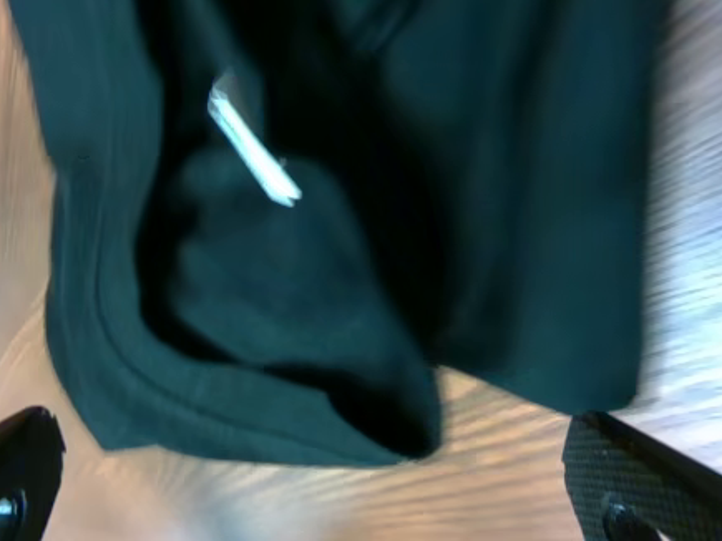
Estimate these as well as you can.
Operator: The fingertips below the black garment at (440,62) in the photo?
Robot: yes
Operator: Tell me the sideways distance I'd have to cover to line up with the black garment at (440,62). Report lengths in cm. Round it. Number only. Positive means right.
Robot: +4
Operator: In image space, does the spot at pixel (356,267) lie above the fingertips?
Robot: yes
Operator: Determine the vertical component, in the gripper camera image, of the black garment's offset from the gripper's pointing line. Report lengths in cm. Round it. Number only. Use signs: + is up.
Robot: +5
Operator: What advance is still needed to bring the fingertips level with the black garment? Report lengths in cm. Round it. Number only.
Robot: 9
